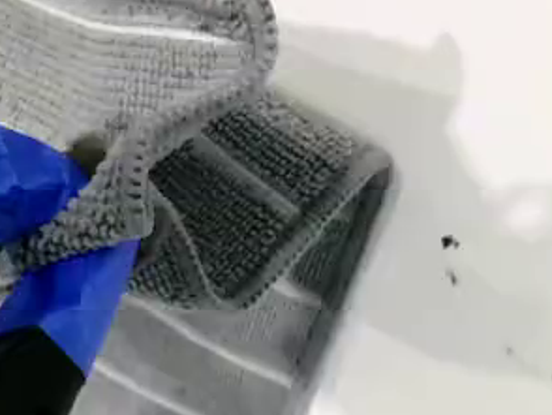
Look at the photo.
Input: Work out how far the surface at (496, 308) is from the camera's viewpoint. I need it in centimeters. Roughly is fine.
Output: ~20 cm
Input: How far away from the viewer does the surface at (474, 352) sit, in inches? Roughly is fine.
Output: ~8 in
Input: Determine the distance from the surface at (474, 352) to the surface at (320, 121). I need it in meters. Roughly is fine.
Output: ~0.07 m
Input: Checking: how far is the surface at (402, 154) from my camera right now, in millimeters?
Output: ~197 mm
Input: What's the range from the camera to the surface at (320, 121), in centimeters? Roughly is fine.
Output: ~19 cm
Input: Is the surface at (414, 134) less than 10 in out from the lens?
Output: yes
